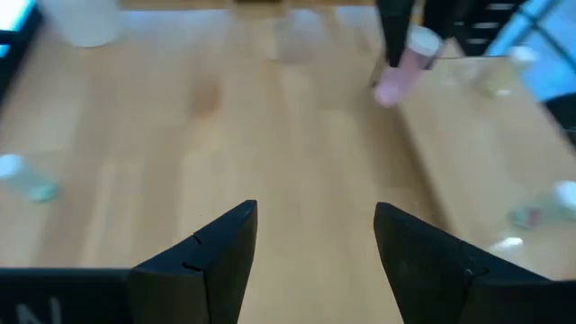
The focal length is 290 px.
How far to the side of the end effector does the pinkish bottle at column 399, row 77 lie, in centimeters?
Close to 7.5 centimeters right.
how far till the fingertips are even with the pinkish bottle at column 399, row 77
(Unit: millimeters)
That'd be 141 millimeters.
